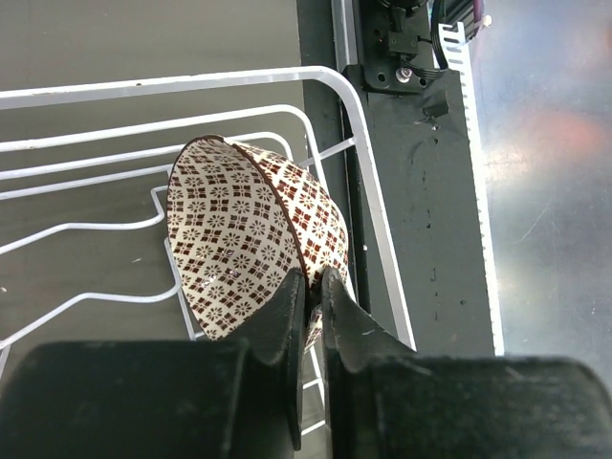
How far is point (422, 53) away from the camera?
1.058 ft

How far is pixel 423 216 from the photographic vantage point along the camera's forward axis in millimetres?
313

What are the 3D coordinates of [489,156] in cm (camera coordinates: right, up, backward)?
(16.7, 6.9, -34.9)

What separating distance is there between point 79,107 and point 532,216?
0.389 meters

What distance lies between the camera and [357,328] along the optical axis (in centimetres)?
8.7

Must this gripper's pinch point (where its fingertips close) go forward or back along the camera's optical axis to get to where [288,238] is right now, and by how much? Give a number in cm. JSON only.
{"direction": "forward", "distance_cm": 4.2}

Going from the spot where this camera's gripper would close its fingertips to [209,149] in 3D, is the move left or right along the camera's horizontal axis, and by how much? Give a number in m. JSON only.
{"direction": "left", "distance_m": 0.049}

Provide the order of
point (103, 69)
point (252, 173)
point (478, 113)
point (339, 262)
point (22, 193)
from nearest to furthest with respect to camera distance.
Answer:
point (339, 262) → point (252, 173) → point (22, 193) → point (103, 69) → point (478, 113)

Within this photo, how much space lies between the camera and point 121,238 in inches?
9.22

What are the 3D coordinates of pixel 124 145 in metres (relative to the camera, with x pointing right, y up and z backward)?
(-0.121, 0.055, -0.241)

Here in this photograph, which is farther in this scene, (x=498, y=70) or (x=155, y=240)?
(x=498, y=70)

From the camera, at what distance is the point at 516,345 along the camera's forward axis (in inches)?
13.30

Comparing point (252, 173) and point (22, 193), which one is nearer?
point (252, 173)

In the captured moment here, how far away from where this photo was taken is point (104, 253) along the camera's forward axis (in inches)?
9.05

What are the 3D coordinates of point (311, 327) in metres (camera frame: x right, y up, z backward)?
(0.000, -0.037, -0.141)

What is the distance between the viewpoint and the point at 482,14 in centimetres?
36.5

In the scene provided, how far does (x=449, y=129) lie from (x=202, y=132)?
0.214 metres

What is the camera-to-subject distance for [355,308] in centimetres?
10.1

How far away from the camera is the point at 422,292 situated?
0.304 metres

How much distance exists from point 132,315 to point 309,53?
9.44 inches

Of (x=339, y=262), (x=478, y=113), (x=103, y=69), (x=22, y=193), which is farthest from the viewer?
(x=478, y=113)

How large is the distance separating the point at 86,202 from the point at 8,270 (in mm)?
56

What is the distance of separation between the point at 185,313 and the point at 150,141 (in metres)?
0.116

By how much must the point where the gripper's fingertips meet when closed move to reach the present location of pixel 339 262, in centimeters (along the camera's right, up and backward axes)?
(1.1, 0.6, 0.1)

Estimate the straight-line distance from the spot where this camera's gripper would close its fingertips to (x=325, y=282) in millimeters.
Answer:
21

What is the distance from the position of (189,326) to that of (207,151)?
0.122 metres

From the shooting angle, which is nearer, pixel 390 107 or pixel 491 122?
pixel 390 107
